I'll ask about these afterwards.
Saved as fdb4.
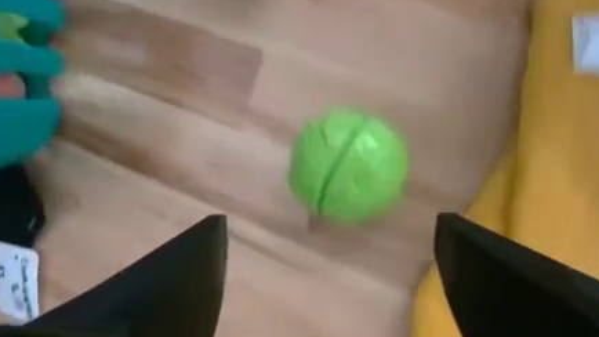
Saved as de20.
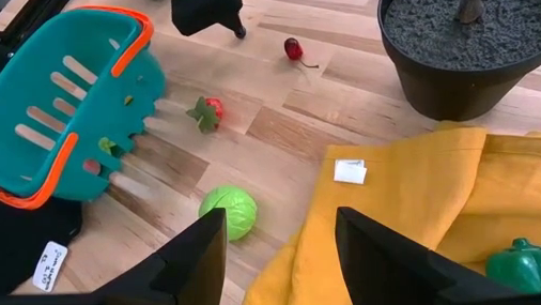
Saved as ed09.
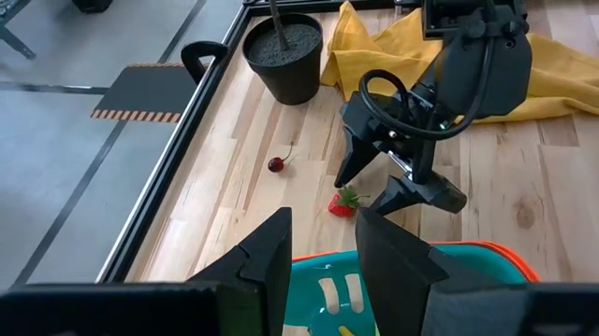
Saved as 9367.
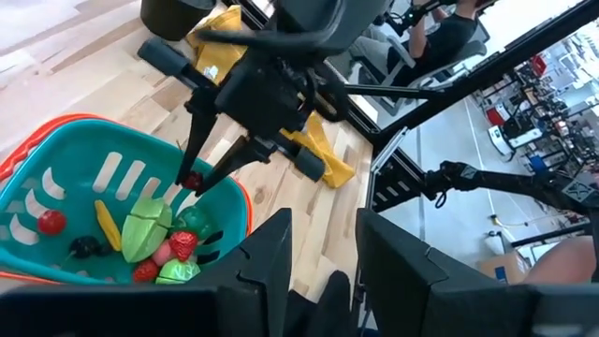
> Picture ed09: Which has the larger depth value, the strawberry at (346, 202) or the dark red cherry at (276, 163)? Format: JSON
{"answer": "dark red cherry"}
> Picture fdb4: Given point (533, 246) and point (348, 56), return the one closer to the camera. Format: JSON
{"answer": "point (533, 246)"}
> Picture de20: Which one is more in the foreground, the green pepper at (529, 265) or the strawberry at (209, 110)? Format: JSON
{"answer": "green pepper"}
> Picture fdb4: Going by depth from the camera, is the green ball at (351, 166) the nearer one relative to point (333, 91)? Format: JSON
{"answer": true}
